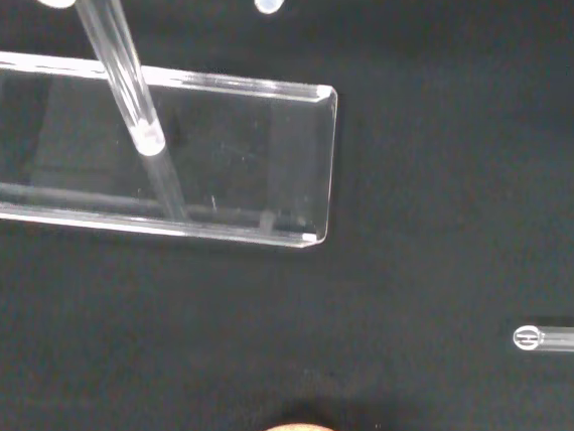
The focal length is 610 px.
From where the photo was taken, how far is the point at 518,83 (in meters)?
0.365

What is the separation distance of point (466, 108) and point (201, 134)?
6.01 inches

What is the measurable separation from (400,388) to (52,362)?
0.165 m

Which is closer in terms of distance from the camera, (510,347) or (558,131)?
(510,347)

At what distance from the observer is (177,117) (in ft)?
1.131

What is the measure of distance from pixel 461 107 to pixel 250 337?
180 millimetres

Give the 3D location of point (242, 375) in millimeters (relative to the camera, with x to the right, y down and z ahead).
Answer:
(-21, 77, 295)

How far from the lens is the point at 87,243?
31.6cm

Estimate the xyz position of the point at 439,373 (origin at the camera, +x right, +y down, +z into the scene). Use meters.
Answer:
(0.074, 0.077, 0.299)

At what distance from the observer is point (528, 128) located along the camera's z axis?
0.353 m

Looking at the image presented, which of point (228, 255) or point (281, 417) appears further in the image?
point (228, 255)

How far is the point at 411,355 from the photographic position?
0.989ft

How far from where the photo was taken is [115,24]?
0.244 metres

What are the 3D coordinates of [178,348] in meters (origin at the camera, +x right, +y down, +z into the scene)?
(-0.052, 0.065, 0.298)

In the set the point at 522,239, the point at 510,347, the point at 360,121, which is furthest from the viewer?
the point at 360,121

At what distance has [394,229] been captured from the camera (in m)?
0.326

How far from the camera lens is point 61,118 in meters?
0.341

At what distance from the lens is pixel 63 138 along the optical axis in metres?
0.336

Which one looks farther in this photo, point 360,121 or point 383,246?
point 360,121

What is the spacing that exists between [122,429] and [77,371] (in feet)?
0.115

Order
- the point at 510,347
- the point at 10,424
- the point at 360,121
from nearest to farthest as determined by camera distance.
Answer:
the point at 10,424
the point at 510,347
the point at 360,121

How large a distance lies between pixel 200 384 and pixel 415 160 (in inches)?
6.51

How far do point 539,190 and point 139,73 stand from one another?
0.718 ft
